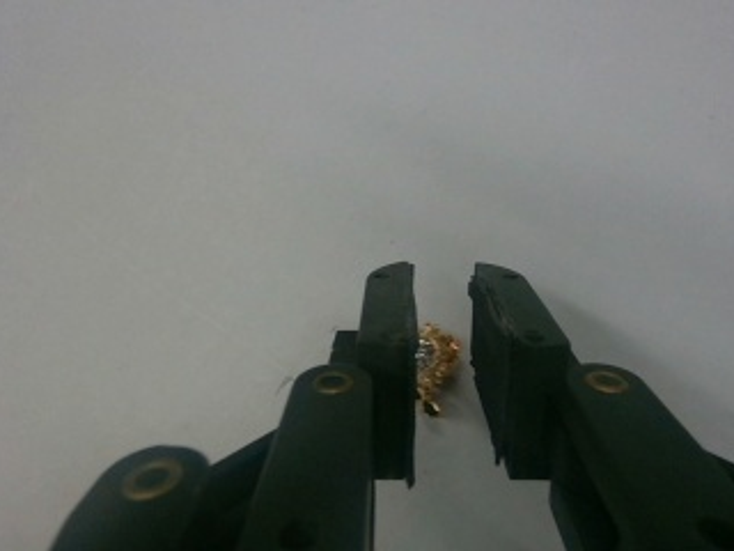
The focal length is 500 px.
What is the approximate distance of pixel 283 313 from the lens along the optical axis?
142mm

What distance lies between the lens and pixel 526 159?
14.3 centimetres

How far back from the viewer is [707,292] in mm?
119

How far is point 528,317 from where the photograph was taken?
0.079 m

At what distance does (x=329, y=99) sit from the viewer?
0.166 metres

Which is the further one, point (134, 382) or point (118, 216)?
point (118, 216)

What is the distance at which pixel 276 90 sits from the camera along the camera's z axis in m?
0.173

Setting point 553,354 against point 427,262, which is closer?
point 553,354

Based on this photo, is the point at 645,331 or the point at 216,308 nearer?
the point at 645,331

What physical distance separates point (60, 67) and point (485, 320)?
20.1cm

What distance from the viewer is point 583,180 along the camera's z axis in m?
0.137

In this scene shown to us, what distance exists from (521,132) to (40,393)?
16.0 centimetres

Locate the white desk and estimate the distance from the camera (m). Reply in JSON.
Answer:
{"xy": [143, 173], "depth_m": 0.172}

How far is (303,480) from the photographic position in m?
0.053

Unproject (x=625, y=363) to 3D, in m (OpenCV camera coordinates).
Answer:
(0.063, 0.022, 0.117)

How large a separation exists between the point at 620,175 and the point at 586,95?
2.9 cm

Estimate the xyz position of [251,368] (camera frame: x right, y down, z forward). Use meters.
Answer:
(-0.031, 0.025, 0.138)
